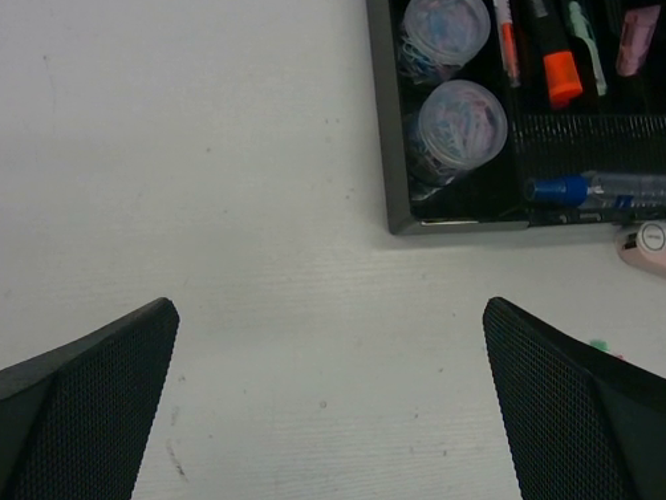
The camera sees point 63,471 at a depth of 10 centimeters.
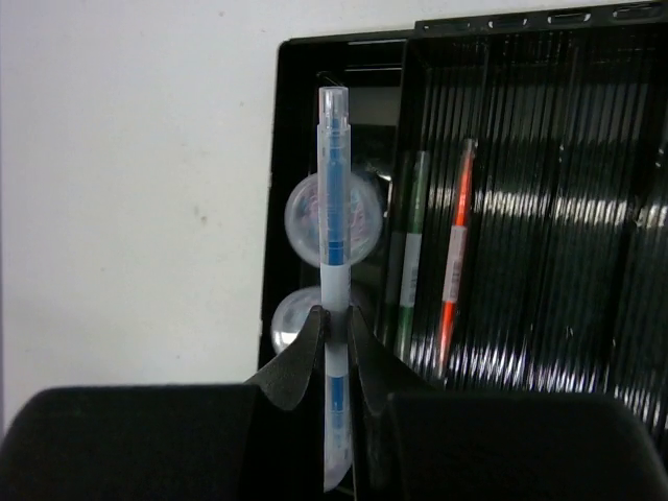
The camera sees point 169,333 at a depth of 38 centimeters.
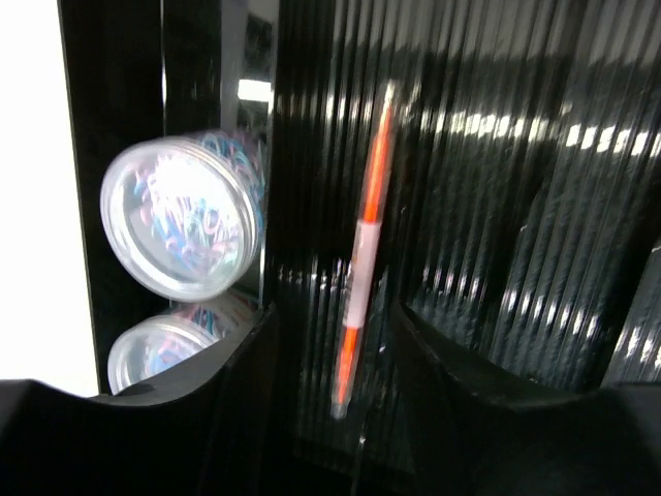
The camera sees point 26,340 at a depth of 27 centimeters.
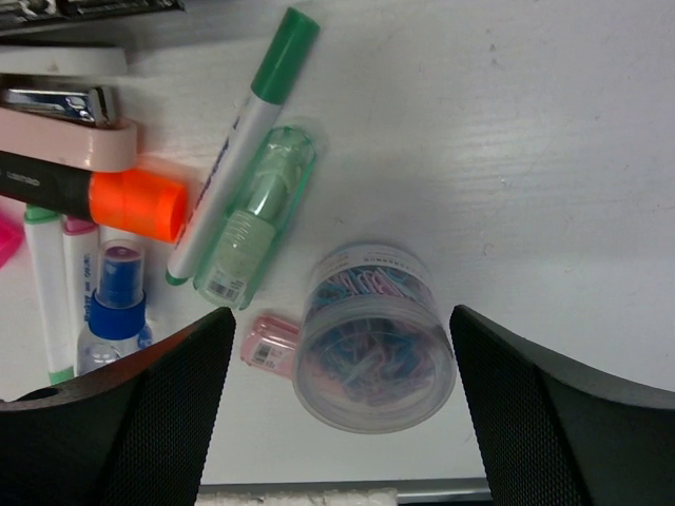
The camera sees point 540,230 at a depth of 18 centimeters.
